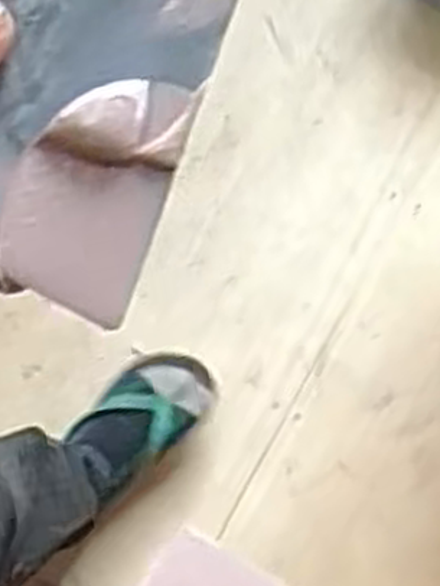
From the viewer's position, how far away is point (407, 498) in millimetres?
1258

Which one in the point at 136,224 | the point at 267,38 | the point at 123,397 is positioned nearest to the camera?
the point at 136,224

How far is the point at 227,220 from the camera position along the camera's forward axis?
57.59 inches

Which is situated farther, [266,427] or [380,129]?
[380,129]

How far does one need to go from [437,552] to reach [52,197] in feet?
3.353

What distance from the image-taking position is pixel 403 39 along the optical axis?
1.405 metres

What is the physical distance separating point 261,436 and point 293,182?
355mm

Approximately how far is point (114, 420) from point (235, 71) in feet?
1.751

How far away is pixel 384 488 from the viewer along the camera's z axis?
126.3 cm

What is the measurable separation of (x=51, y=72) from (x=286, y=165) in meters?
1.132

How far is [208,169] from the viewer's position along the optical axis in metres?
1.493

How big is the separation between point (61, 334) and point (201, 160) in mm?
346

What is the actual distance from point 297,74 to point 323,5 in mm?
91

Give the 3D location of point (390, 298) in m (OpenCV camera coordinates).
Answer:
(0.207, 0.006, 1.351)

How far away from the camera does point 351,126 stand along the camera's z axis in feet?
4.690

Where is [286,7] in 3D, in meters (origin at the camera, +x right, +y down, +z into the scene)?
(0.086, -0.367, 1.459)

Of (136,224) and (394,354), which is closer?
(136,224)

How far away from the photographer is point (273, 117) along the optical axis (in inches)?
57.67

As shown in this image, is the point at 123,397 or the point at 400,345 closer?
the point at 123,397

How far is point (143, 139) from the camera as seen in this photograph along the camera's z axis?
12.96 inches

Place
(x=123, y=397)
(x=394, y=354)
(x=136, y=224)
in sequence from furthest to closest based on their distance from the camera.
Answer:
(x=394, y=354) → (x=123, y=397) → (x=136, y=224)

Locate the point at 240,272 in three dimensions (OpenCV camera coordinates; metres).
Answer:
(0.026, -0.026, 1.415)

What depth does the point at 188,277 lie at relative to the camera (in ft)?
4.677
